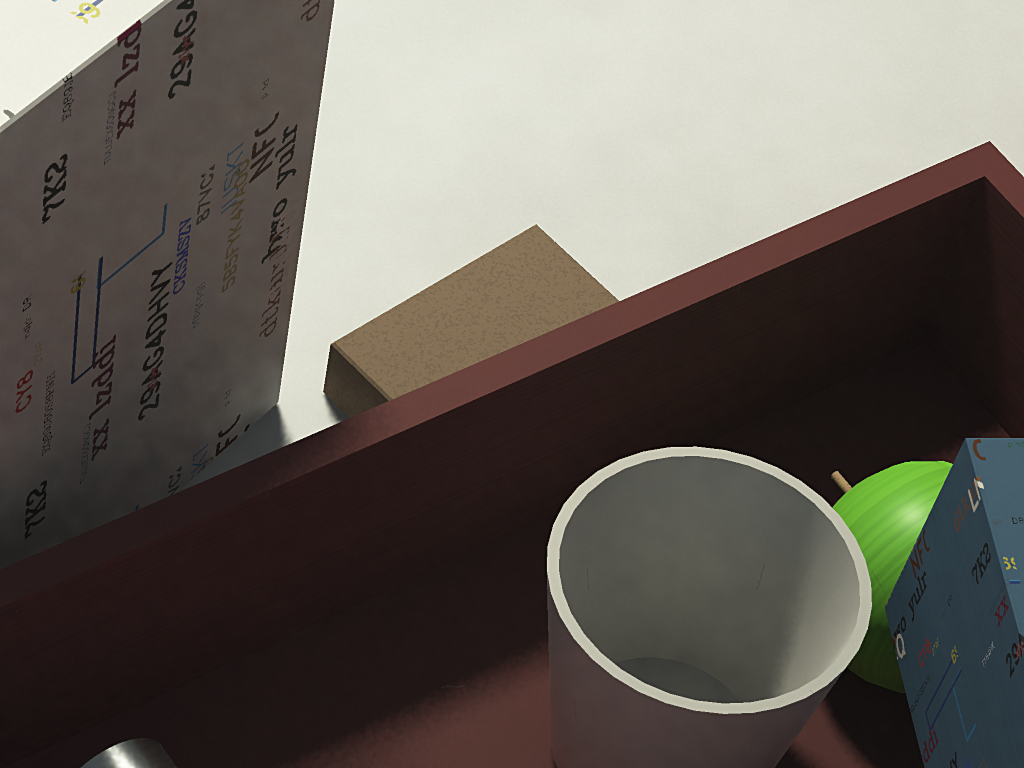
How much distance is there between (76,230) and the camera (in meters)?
0.827

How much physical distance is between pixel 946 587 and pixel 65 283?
0.225 m

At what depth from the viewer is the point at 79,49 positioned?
2.582 ft

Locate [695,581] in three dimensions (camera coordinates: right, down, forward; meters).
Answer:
(0.048, 0.052, 0.931)

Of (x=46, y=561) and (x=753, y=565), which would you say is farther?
(x=753, y=565)

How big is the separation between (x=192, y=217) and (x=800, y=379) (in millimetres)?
212

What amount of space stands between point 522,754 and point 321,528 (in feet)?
0.265

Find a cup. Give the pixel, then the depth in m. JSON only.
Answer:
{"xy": [696, 612], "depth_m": 0.938}

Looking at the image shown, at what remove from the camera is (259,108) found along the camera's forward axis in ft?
2.867

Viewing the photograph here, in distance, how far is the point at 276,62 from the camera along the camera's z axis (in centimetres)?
86.7

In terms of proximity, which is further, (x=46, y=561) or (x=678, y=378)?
(x=678, y=378)

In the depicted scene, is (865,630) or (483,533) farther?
(483,533)

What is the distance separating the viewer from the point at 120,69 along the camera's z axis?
2.624 feet

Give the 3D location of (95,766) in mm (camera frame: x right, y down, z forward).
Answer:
(-100, 92, 857)

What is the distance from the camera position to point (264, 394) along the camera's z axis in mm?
983

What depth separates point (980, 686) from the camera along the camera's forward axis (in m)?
0.846

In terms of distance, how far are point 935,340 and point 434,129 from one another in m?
0.164

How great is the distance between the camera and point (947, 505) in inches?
34.15
